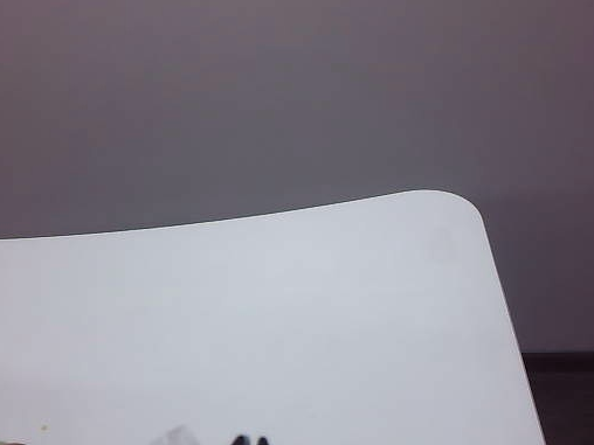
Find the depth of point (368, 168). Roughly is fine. 0.84 m
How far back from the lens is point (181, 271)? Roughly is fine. 0.45 m
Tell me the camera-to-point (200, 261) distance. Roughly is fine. 0.46 m
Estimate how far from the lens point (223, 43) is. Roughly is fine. 0.74 m
